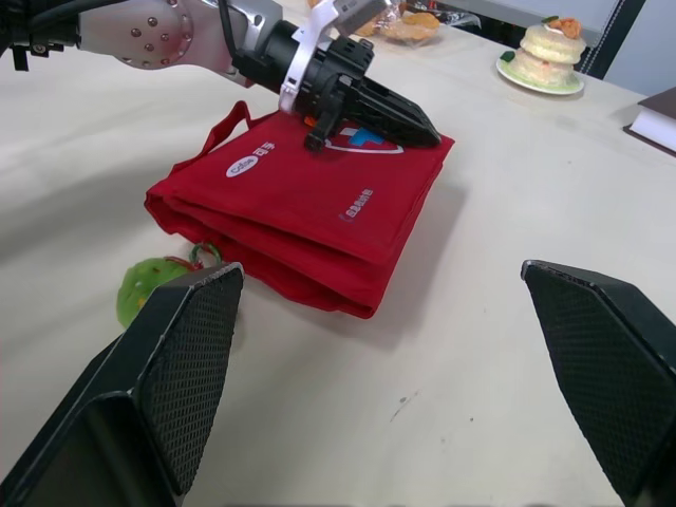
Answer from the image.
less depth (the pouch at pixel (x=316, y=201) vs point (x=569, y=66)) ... The pouch at pixel (x=316, y=201).
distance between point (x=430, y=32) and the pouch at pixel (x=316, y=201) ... 0.535 m.
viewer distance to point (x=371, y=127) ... 0.315 m.
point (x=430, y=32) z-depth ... 0.656 m.
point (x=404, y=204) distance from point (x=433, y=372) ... 0.109 m.
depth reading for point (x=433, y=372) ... 0.251 m.
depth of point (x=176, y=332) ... 0.066 m.
